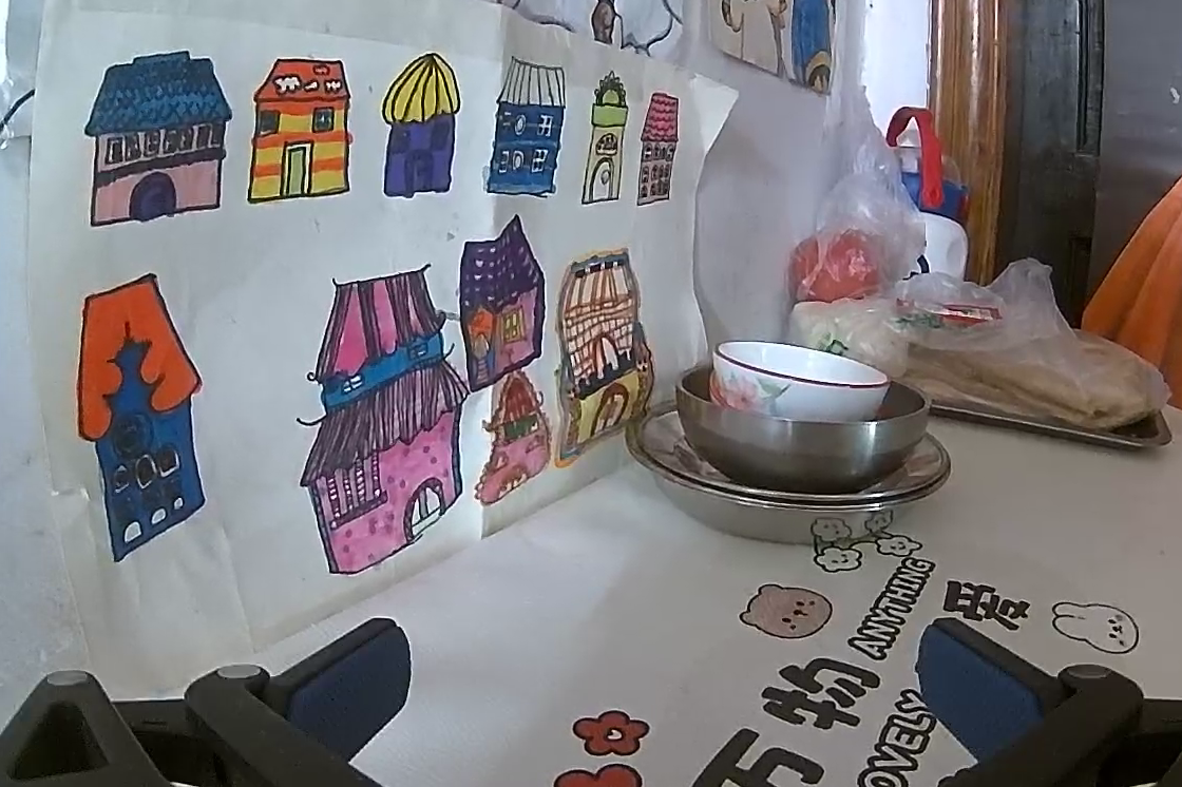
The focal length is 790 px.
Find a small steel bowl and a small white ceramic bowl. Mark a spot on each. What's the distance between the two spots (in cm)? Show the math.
Small steel bowl: at (769, 454), depth ~ 35.3 cm
Small white ceramic bowl: at (763, 378), depth ~ 35.7 cm
Difference in the image plane ~ 3.4 cm
Depth difference = 35.7 - 35.3 = 0.4 cm
Total distance = sqrt(difference in the image plane**2 + depth difference**2) = sqrt(3.4**2 + 0.4**2) = 3.4 cm
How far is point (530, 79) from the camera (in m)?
0.318
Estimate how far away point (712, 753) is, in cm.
22.5
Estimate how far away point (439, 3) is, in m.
0.259
